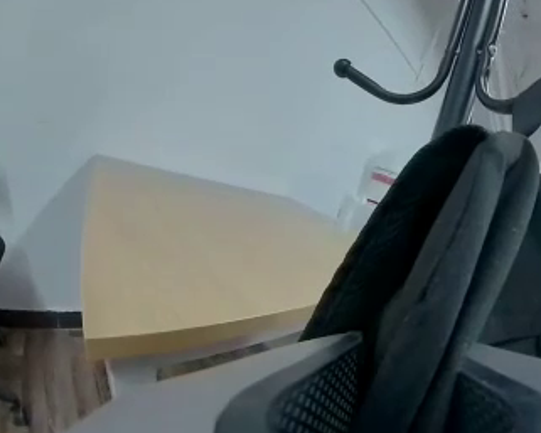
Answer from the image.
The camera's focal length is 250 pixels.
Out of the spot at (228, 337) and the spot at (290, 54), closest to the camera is the spot at (228, 337).
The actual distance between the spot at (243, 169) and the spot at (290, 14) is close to 82.3 cm.
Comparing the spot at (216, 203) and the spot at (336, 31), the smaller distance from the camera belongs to the spot at (216, 203).
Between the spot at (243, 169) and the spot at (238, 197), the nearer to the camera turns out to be the spot at (238, 197).
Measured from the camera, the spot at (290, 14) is 112.4 cm away.
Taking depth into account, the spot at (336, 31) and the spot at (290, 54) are 36.5 cm apart.
